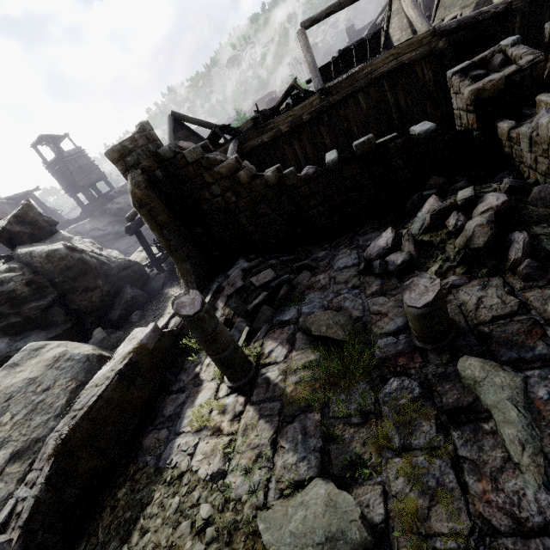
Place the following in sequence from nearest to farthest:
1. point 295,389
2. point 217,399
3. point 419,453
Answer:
point 419,453 → point 295,389 → point 217,399

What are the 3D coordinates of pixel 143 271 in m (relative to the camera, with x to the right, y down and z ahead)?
(-7.24, -0.17, 15.19)

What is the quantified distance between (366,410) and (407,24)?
17011 mm

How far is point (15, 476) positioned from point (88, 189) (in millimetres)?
35632

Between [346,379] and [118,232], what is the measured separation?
29.4 meters

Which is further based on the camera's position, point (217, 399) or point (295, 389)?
point (217, 399)

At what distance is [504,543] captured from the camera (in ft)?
8.57

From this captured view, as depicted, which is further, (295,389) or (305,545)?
(295,389)

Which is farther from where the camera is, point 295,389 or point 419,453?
point 295,389

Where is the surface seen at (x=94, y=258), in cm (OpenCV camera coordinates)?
(-839, -78, 1276)

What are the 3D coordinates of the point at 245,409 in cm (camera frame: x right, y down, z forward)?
(-57, 259, 530)

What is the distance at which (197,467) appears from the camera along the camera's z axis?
4758 millimetres

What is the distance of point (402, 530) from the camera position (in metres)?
3.00

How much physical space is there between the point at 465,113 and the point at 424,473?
8.22 metres

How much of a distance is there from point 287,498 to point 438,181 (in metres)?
8.02

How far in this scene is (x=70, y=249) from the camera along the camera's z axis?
12164 millimetres

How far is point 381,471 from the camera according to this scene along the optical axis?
11.6ft

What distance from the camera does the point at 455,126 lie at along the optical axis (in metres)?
12.3

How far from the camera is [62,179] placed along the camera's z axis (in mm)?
33219

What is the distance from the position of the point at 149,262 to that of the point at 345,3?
1693 cm

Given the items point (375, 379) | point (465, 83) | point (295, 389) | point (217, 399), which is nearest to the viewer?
point (375, 379)

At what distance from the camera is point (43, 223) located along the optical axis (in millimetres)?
14188

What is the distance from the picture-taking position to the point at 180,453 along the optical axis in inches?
204
